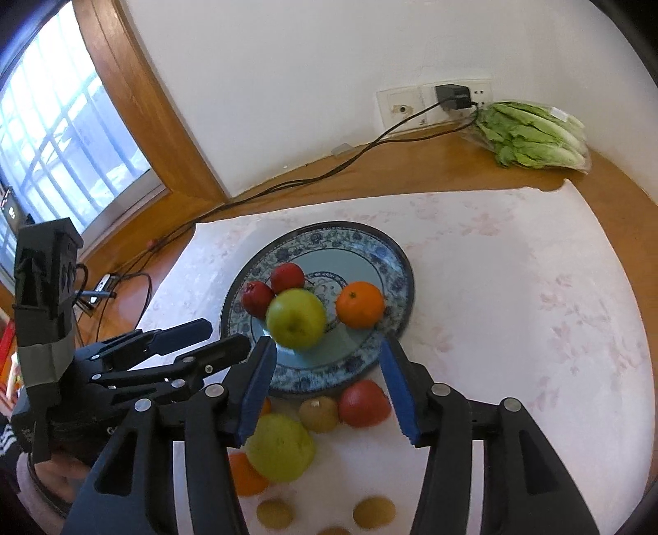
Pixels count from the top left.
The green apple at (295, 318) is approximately 43 millimetres in width.
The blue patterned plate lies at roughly 249 millimetres from the camera.
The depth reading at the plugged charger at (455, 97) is 304 millimetres.
